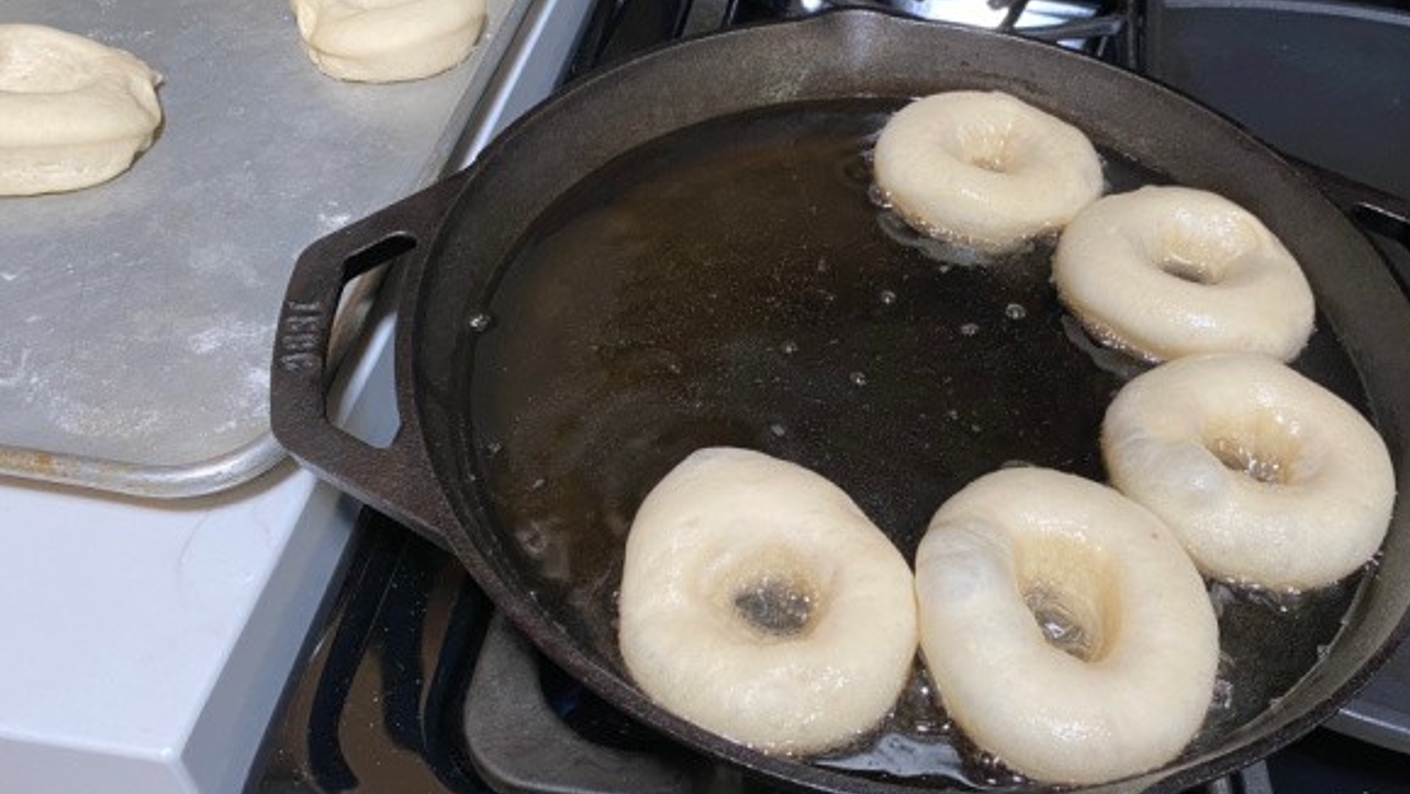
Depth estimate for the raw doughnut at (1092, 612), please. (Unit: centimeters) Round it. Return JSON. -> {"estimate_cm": 73}
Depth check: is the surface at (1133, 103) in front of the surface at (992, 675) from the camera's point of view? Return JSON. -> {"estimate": false}
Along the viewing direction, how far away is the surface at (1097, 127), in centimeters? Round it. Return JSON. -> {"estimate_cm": 90}
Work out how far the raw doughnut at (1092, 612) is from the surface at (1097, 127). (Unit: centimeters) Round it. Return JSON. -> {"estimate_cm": 26}
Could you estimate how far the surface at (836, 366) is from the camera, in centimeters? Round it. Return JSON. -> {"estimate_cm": 80}
